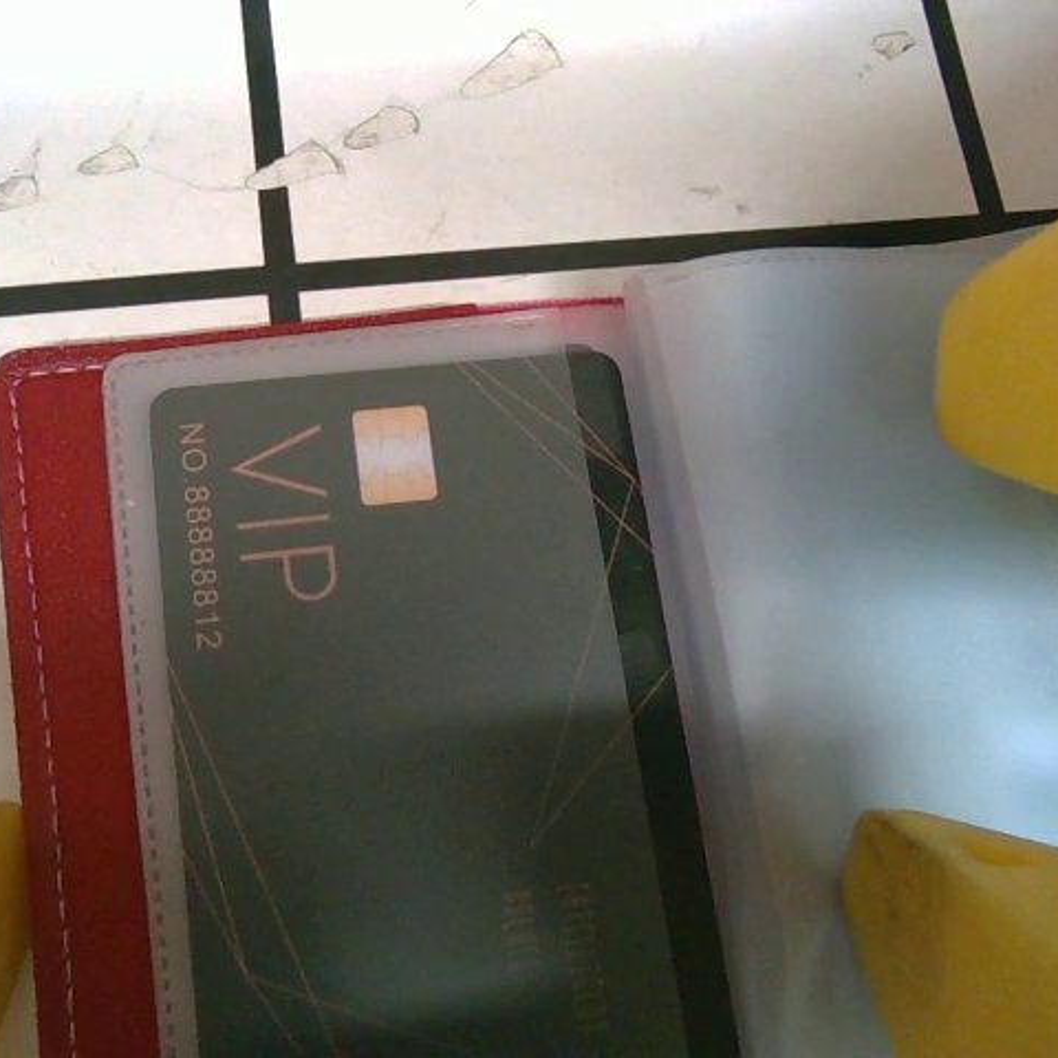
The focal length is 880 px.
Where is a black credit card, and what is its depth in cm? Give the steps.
Position in the image: (441, 825)
Edge pixels: (177, 744), (677, 701)
Size in pixels = sqrt((677 - 177)**2 + (744 - 701)**2) = 502 px
True size ~ 5.5 cm
Depth = focal length * true size / size in pixels = 880 * 5.5 / 502 = 9.6 cm
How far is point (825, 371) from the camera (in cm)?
10.3
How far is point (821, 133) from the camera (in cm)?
12.2
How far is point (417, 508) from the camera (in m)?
0.10
